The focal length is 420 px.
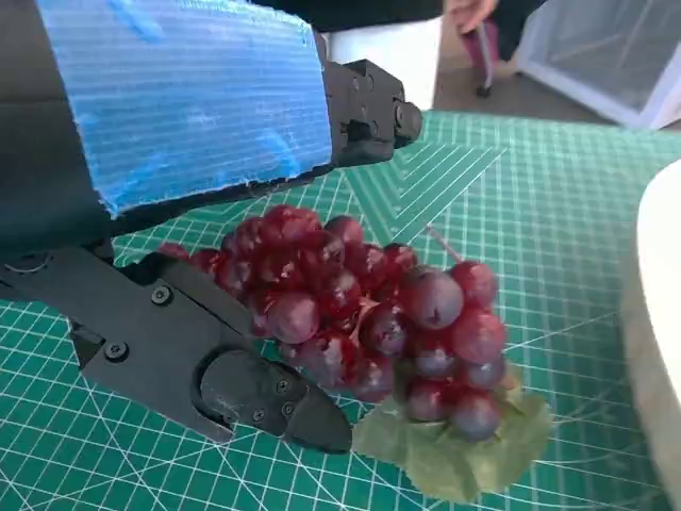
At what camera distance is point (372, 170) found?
26.7cm

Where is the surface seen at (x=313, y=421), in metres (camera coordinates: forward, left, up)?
(0.100, 0.006, -0.039)

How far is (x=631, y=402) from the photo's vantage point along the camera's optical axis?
0.165 m

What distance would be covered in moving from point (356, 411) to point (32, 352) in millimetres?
152

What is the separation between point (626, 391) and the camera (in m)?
0.168

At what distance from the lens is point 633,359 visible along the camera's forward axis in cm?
14.0

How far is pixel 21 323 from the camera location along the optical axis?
20.1 cm

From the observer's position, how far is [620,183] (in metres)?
0.252

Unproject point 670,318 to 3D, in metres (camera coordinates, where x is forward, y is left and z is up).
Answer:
(0.184, -0.148, -0.027)

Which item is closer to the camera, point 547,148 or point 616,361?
point 616,361

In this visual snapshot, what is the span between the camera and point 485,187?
0.830 ft

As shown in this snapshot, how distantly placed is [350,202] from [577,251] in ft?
0.411

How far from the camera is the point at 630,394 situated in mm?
167

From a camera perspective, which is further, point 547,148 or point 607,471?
point 547,148

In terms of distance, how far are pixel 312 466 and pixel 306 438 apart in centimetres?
6.7

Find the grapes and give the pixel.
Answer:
(367, 320)

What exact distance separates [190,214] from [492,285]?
17.8cm

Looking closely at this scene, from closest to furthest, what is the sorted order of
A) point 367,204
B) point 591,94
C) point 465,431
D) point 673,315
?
point 465,431, point 673,315, point 367,204, point 591,94
